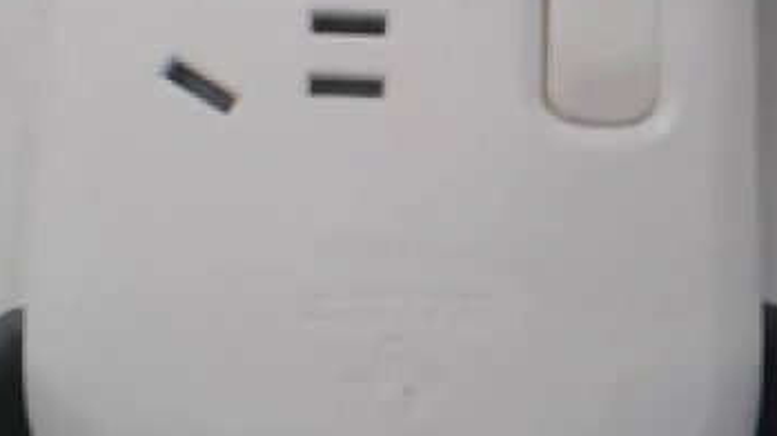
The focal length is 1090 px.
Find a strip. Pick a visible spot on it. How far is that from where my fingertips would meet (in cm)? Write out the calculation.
Where the fingertips would meet: pixel (396, 429), depth ≈ 12.0 cm
Strip: pixel (397, 210), depth ≈ 10.1 cm
Ahead = object depth − fingertip depth = 10.1 − 12.0 = -1.9 cm
Right of the fingertips ≈ 0.0 cm
Down from the fingertips ≈ -2.5 cm
Total distance = √(ahead² + right² + down²) = √((-1.9)² + 0.0² + (-2.5)²) = 3.1 cm
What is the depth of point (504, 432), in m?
0.098
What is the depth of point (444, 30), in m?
0.105
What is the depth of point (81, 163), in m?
0.101
